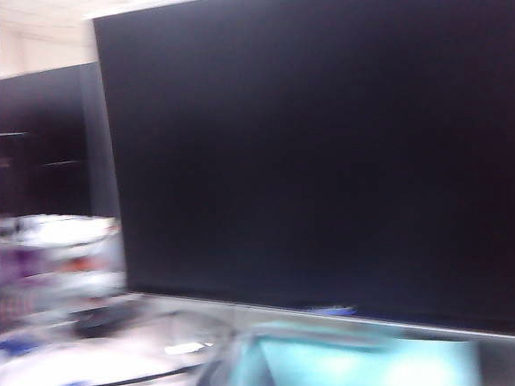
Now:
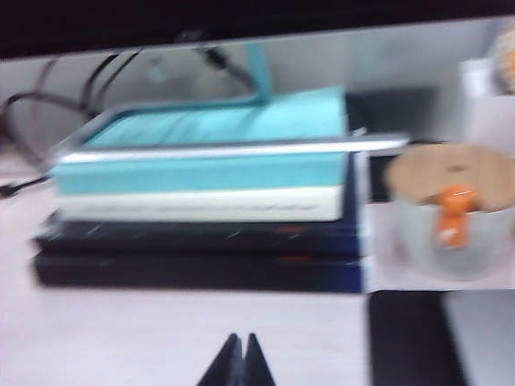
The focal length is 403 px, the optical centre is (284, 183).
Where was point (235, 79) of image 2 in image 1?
hidden
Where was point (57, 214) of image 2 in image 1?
out of view
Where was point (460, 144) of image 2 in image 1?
out of view
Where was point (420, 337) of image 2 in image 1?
out of view
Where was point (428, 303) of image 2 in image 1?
out of view
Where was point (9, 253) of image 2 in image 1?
out of view
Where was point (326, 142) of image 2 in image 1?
out of view
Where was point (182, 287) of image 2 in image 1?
out of view
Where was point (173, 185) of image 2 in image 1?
out of view
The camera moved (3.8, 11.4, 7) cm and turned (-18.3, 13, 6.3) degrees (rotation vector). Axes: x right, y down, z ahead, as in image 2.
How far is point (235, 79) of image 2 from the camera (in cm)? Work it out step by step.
In image 1: hidden, so can't triangulate
Estimated depth ≈ 48.3 cm
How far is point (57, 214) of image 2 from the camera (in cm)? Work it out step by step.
In image 1: out of view, so can't triangulate
Estimated depth ≈ 37.4 cm
